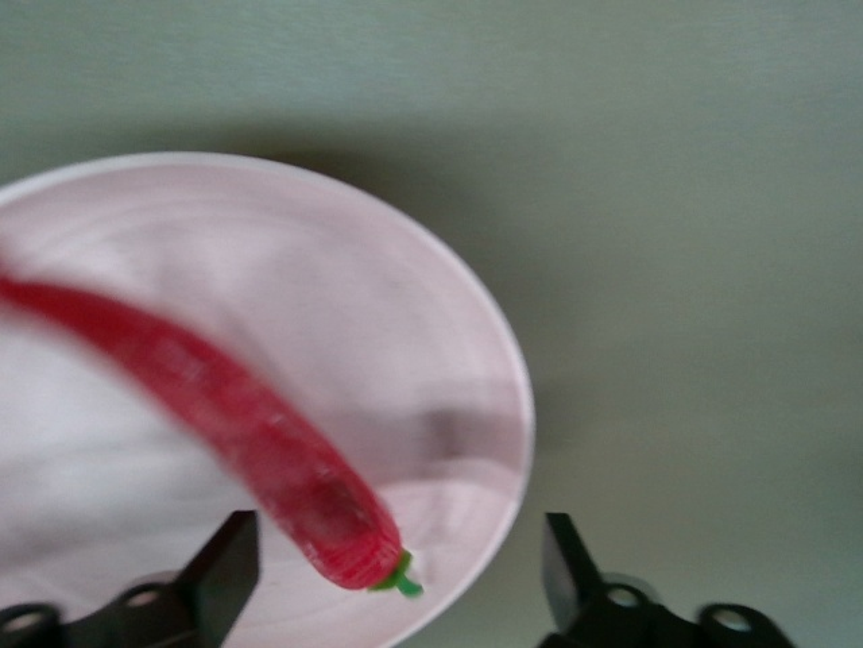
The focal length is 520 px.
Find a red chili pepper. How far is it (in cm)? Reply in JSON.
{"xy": [256, 419], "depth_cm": 15.1}
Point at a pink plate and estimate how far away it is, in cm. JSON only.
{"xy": [405, 297], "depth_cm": 16.6}
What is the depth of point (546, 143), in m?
0.172
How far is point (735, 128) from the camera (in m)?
0.186
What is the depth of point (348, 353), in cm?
17.3
